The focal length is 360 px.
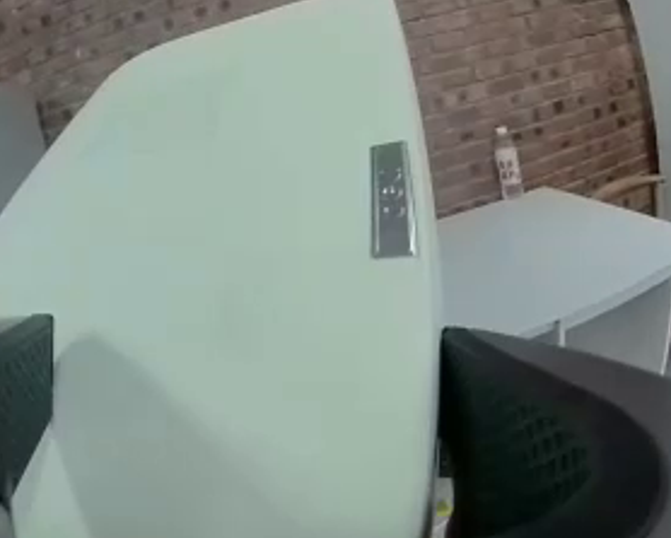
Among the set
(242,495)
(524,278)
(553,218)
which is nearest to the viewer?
(242,495)

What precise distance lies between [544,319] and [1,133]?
135.8 centimetres

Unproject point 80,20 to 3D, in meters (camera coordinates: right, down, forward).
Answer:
(-0.808, -0.774, 0.792)

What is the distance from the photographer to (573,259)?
0.801 m

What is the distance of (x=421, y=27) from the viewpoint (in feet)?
3.151

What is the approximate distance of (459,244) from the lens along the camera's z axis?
3.282 ft

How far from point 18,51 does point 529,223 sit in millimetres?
1744

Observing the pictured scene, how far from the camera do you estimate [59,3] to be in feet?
2.466

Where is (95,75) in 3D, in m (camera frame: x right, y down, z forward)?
(-0.758, -0.589, 0.874)

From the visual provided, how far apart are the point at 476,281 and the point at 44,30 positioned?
150.1 cm

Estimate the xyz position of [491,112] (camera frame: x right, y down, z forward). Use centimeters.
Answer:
(51.5, -46.4, 108.5)

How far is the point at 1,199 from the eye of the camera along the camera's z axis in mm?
696

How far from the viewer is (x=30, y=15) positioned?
74.5 centimetres

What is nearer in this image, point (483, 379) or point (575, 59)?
point (483, 379)

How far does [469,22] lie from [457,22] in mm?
42

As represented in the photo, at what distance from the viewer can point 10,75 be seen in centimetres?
81.7

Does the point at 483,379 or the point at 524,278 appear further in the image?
the point at 524,278

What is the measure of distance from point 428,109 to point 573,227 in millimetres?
524

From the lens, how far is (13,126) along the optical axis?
2.401 ft

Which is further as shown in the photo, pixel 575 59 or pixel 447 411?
pixel 575 59

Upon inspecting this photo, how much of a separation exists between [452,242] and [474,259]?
0.116 meters

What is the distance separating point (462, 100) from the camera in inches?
41.72

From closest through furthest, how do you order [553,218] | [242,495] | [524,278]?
[242,495]
[524,278]
[553,218]
